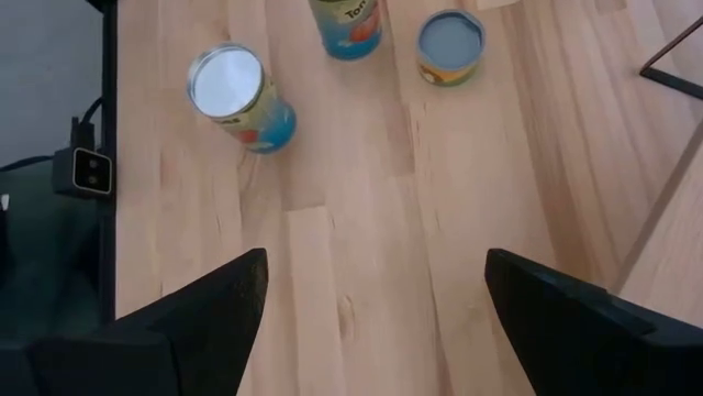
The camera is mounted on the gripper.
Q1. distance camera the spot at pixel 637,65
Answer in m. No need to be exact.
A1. Around 0.34 metres.

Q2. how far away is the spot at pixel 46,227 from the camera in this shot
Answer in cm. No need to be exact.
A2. That's 43 centimetres.

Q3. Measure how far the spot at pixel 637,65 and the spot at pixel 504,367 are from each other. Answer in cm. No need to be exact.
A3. It comes to 31 centimetres.

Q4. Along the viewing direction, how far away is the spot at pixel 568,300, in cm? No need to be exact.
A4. Depth: 7 centimetres.

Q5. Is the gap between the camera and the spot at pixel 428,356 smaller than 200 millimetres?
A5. Nope

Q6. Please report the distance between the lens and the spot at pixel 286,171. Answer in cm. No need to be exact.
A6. Depth: 38 centimetres.

